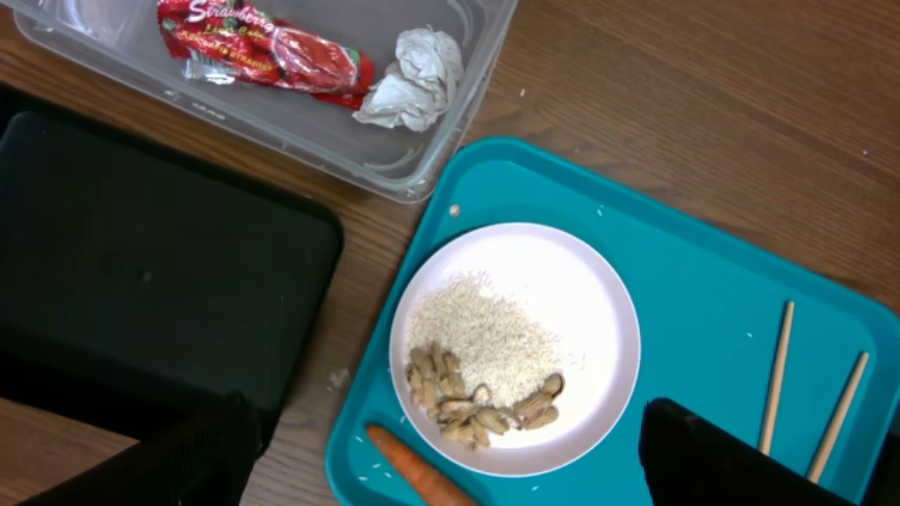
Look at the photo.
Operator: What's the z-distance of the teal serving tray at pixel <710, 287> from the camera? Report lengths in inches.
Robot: 14.5in
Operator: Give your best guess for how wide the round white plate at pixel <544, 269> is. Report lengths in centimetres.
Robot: 18.6cm
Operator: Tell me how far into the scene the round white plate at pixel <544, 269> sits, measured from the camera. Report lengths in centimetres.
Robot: 35.0cm
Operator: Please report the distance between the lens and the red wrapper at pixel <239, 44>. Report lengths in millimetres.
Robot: 303mm
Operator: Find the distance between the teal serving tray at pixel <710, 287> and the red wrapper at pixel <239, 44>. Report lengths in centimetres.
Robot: 39.5cm
